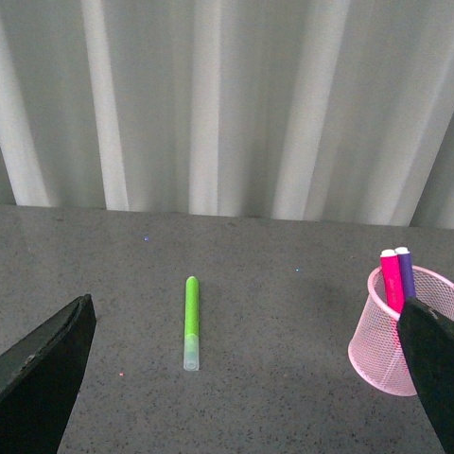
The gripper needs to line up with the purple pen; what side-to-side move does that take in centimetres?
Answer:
Right by 17.2 cm.
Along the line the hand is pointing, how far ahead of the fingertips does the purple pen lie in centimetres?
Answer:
About 20.8 cm.
